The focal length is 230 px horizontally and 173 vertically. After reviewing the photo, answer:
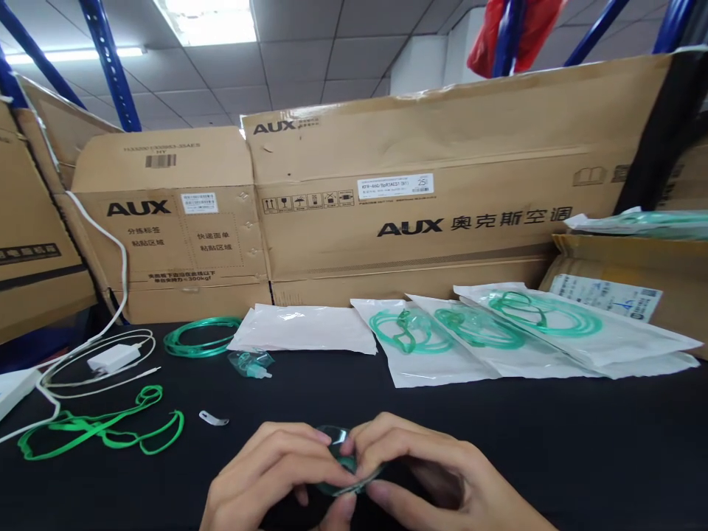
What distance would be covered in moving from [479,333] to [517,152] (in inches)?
17.28

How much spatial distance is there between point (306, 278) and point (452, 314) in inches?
12.05

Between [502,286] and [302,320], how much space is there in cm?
45.8

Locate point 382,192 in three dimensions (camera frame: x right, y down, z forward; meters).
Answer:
(0.050, -0.185, 0.474)

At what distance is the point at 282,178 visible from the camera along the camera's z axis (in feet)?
1.44

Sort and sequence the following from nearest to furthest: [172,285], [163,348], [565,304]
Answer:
[163,348], [172,285], [565,304]

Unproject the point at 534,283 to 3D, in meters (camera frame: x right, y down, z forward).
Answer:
(0.396, 0.055, 0.641)

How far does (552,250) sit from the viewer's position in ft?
2.04

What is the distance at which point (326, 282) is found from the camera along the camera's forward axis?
1.681ft

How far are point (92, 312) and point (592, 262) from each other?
1007 millimetres

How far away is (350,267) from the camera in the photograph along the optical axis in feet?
1.68

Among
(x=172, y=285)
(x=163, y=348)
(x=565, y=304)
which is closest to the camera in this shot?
(x=163, y=348)

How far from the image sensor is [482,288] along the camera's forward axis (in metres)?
0.60

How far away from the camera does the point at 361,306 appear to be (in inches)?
20.49

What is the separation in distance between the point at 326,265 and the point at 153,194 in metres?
0.39

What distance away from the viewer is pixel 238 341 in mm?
376

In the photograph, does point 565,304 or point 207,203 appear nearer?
point 207,203

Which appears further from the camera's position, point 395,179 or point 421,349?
point 395,179

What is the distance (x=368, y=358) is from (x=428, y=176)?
17.53 inches

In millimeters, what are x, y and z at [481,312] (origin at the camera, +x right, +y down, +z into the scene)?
(241, 122, 527)

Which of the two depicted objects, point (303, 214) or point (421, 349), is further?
point (303, 214)

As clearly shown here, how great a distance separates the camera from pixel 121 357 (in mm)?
308

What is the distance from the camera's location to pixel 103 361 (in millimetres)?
293
